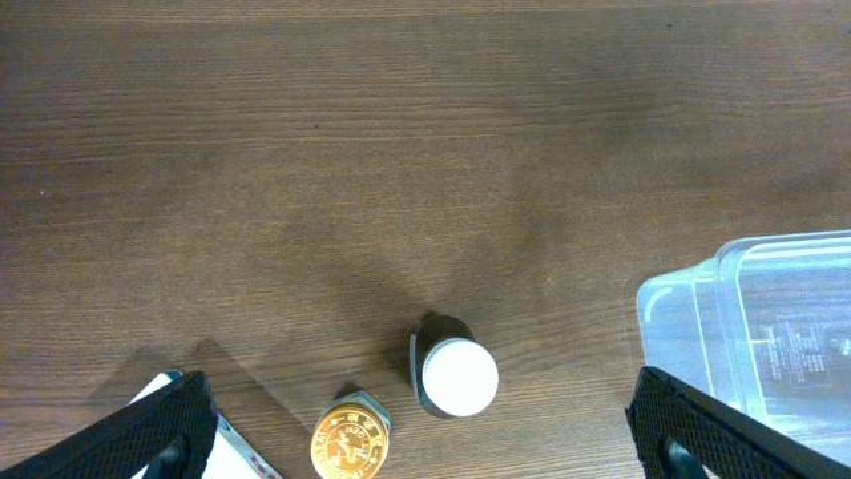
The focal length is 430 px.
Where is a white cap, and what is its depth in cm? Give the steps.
Pixel: (459, 366)
Opposite edges: (460, 338), (460, 415)
Size in pixels = 415 − 338 = 77 px
Actual size ≈ 3.1 cm
Distance from the camera = focal length × actual size ÷ size in pixels = 430 × 3.1 ÷ 77 = 17.3 cm
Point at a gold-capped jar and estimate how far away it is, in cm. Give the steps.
Pixel: (350, 441)
Opposite edges: (314, 435), (388, 435)
Size in pixels = 388 − 314 = 74 px
Actual size ≈ 3.8 cm
Distance from the camera = focal length × actual size ÷ size in pixels = 430 × 3.8 ÷ 74 = 22.1 cm
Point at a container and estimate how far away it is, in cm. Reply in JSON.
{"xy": [785, 277], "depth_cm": 31.2}
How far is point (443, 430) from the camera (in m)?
0.273
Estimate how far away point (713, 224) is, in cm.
31.8
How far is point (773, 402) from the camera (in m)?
0.292
